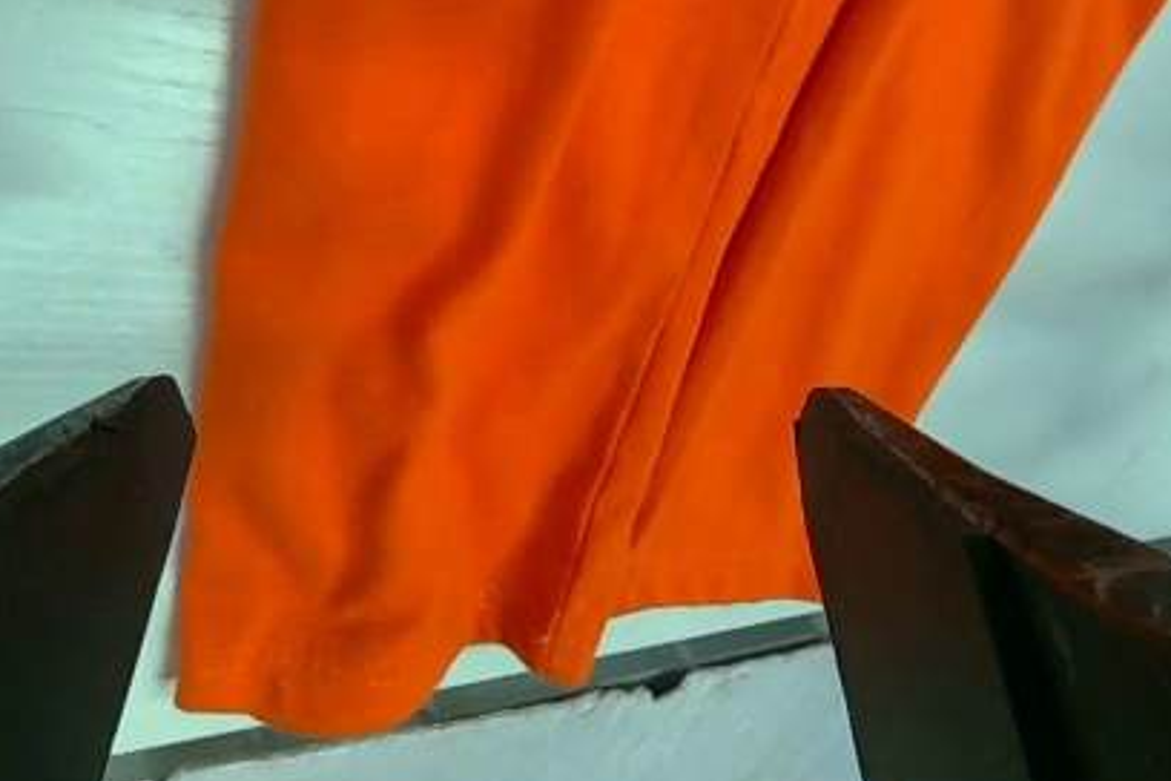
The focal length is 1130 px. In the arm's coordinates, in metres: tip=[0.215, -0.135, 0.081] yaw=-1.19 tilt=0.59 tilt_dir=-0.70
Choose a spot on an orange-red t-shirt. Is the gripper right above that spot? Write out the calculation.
Orange-red t-shirt: at (721, 101)
Spot straight below the gripper: (317, 203)
Gap right in the picture ≈ 0.084 m
Gap up in the picture ≈ 0.000 m
Picture right, in the arm's axes = (cos(yaw), sin(yaw)) = (cos(-1.19), sin(-1.19)) = (0.372, -0.928)
Picture up, in the arm's axes = (-sin(yaw), cos(yaw)) = (0.928, 0.372)
Move = gap right × picture right + gap up × picture up = 0.084 × (0.372, -0.928) + 0.000 × (0.928, 0.372) = (0.031, -0.078) m
New position = tip + move = (0.215, -0.135) + (0.031, -0.078) = (0.246, -0.213) m
Distance to move = √(0.031² + (-0.078)²) = 0.084 m
Lined up (within 0.02 m)? 0.084 ≥ 0.02, so no
